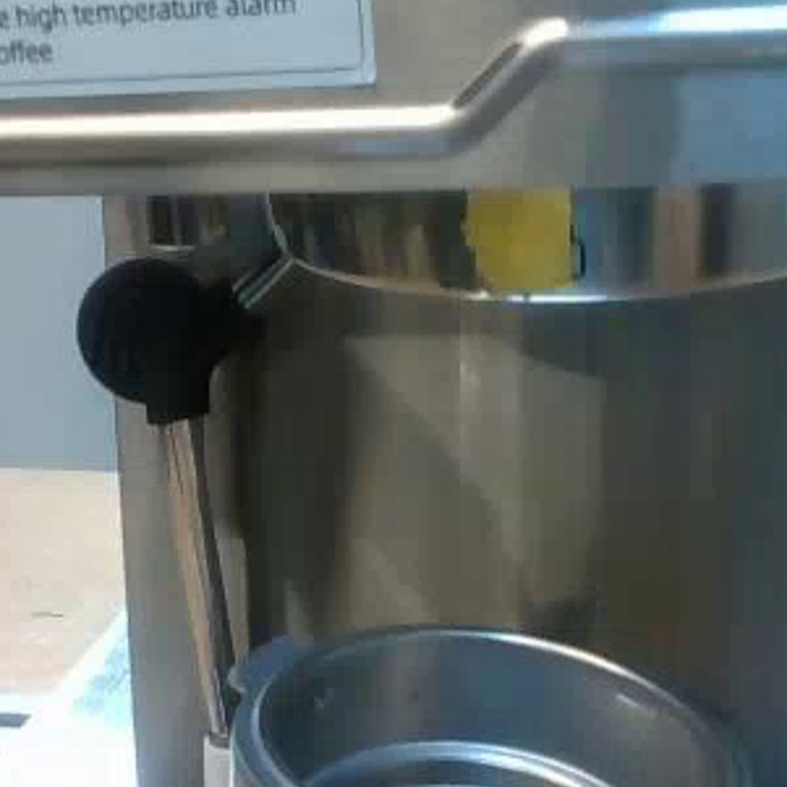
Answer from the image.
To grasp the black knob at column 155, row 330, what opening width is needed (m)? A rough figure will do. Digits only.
0.03
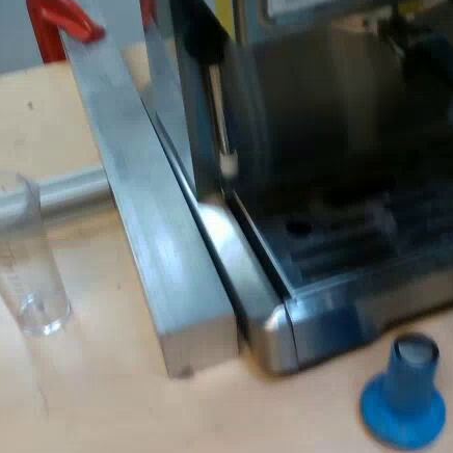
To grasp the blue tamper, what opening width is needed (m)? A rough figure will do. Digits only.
0.04
